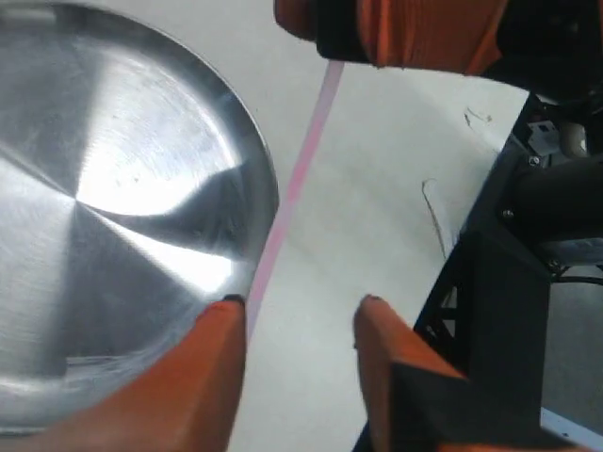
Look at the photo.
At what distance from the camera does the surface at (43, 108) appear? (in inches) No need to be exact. 11 inches.
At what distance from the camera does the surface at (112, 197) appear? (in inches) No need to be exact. 12 inches.
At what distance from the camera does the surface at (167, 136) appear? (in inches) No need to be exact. 13 inches.
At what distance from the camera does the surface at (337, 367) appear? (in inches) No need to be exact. 14 inches.
